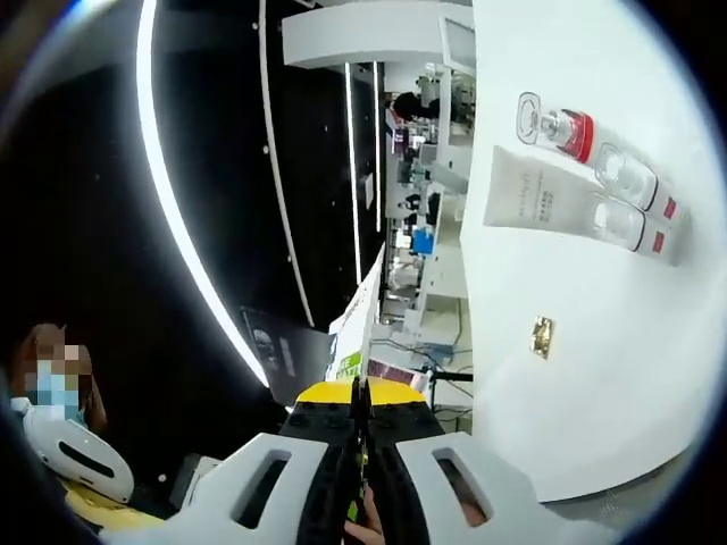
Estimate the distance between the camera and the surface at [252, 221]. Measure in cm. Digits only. 260
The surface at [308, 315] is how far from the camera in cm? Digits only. 417
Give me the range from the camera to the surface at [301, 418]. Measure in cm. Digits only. 7
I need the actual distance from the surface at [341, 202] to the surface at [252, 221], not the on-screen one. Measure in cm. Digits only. 248
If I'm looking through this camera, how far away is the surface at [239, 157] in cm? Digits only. 217
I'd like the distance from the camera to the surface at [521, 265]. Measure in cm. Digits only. 43
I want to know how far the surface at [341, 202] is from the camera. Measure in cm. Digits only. 477
